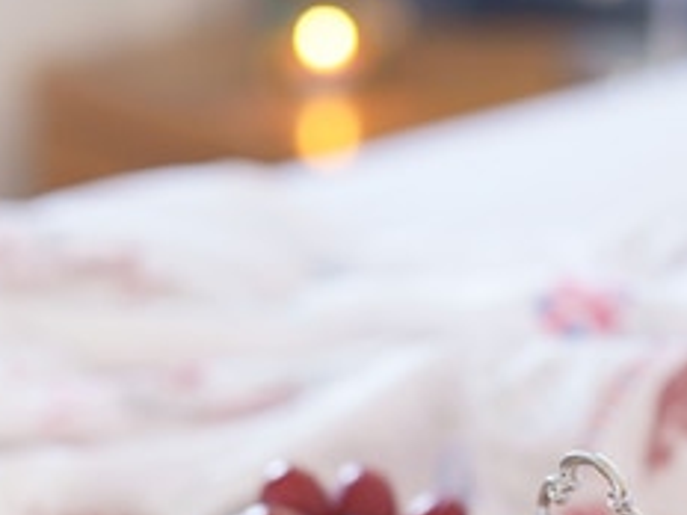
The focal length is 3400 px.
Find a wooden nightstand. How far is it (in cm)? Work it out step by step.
Position in the image: (270, 105)
Edges: (34, 128), (578, 57)
Apparent span = sqrt((578 - 34)^2 + (128 - 57)^2) = 549 px
Physical span: about 37.9 cm
Distance = focal length * physical span / apparent span = 3400 * 37.9 / 549 = 234.7 cm
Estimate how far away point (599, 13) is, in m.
2.542
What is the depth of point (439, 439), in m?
1.344
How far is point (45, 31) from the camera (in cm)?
252.1
